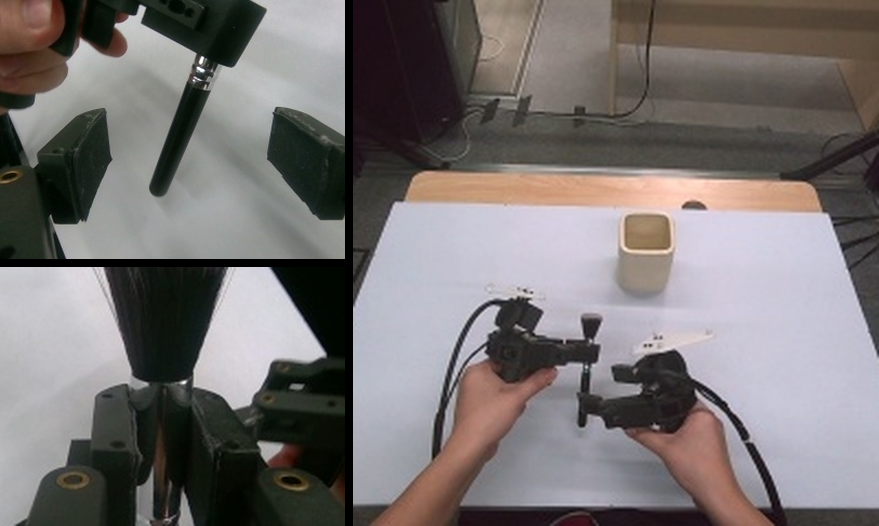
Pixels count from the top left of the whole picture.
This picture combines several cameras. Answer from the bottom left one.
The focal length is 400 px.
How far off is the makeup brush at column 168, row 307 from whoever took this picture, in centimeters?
Roughly 8.6 centimeters.

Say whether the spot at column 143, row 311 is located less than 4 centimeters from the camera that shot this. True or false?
False.

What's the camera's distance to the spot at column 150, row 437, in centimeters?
Roughly 9.2 centimeters.

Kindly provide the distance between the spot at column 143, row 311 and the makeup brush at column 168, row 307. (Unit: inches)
Roughly 0.2 inches.

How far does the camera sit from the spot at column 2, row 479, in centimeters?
Roughly 15.3 centimeters.

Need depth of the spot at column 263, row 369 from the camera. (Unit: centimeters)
Roughly 36.1 centimeters.

